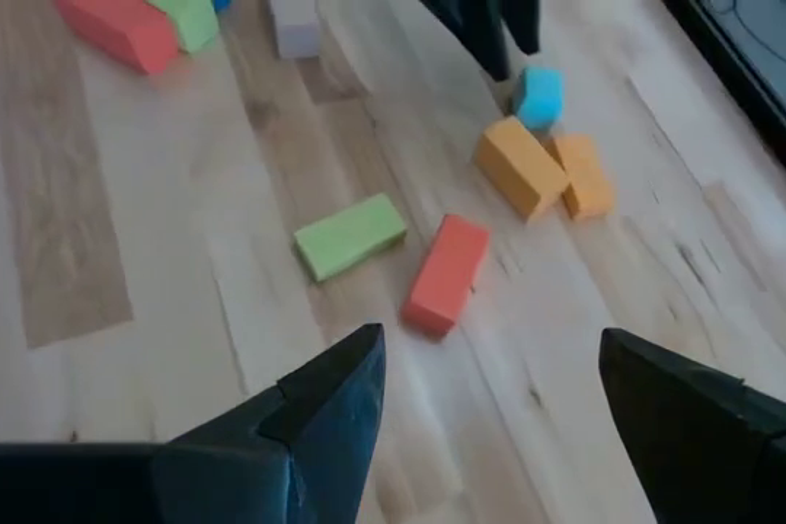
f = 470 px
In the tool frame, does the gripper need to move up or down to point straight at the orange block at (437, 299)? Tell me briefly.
The gripper should go down.
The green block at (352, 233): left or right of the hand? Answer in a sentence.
With respect to the fingers, the green block at (352, 233) is located on the left.
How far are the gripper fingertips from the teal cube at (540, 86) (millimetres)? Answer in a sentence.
Measured from the fingertips, the teal cube at (540, 86) is 276 millimetres away.
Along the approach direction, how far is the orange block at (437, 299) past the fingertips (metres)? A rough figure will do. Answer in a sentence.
The forward distance from the fingertips along the approach axis to the orange block at (437, 299) is 0.14 metres.
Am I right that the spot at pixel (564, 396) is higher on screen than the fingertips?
No.
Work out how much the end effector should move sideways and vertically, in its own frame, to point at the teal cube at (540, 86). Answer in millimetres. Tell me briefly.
Move 51 millimetres right and 57 millimetres up.
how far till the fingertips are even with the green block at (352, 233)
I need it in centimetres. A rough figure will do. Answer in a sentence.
Along where the gripper points, the separation between its tips and the green block at (352, 233) is 17 centimetres.
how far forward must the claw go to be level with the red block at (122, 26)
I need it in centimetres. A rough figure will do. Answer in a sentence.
Moving straight along its axis, the tool tip reaches the level of the red block at (122, 26) after 22 centimetres.
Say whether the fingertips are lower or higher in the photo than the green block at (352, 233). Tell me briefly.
In the photo, the fingertips appear lower than the green block at (352, 233).
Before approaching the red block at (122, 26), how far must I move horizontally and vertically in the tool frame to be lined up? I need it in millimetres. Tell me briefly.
Move 209 millimetres left and 91 millimetres up.
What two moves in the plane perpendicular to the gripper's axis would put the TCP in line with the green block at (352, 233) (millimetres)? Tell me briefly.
The gripper should go 69 millimetres left and 24 millimetres down.
